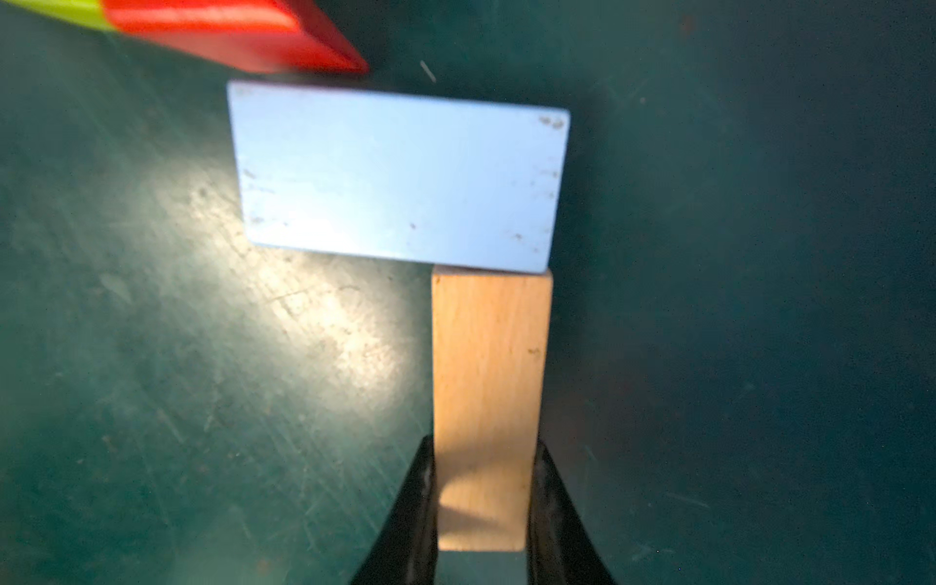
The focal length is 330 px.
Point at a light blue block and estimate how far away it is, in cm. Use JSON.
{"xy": [381, 175], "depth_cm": 6.2}
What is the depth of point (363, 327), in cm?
8.8
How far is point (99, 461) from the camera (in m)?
0.105
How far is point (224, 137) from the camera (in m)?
0.075
